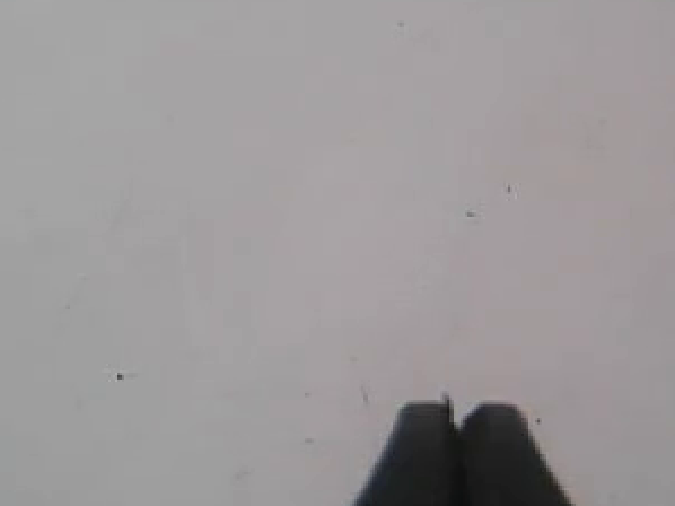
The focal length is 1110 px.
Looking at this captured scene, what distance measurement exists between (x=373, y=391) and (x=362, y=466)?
19 millimetres

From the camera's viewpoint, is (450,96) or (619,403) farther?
(450,96)

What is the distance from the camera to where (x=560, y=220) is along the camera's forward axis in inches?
11.02

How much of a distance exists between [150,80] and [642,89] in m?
0.147

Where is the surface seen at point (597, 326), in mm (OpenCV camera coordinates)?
(60, 17, 255)

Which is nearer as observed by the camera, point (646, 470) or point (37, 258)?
point (646, 470)

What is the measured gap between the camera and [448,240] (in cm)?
28.1

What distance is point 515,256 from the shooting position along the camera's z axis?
0.897 ft

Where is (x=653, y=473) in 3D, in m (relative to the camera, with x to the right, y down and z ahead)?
(0.065, 0.045, 0.228)

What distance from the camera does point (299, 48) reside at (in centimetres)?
34.2

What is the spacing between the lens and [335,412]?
25.1cm

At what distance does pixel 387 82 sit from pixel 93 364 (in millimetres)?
118

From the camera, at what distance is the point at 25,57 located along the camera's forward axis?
0.357 m

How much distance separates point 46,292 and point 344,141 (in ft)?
0.287

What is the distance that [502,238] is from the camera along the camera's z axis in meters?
0.278

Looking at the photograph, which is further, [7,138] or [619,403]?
[7,138]

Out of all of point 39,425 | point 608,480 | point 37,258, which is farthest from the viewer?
point 37,258

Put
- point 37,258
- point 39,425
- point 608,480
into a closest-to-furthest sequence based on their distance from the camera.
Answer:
point 608,480 → point 39,425 → point 37,258

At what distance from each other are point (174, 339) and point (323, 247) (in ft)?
0.142

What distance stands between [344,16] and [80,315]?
0.423 ft

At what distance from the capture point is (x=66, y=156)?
0.323 m

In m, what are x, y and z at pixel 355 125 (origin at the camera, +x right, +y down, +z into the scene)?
(0.005, -0.036, 0.315)

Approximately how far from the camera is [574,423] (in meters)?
0.239
